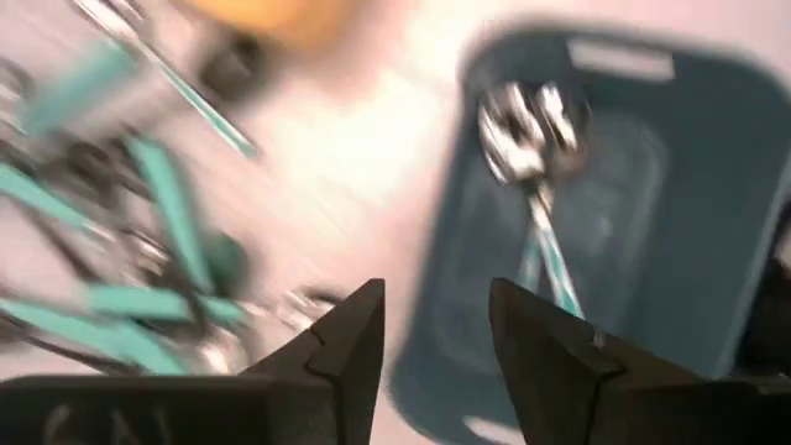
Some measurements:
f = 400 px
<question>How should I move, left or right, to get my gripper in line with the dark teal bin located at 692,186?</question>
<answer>right</answer>
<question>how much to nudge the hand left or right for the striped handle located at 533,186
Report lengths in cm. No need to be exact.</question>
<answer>right 7</answer>
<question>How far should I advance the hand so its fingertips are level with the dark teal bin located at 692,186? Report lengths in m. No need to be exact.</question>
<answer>0.11</answer>
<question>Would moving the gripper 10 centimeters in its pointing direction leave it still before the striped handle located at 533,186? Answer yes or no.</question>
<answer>yes</answer>
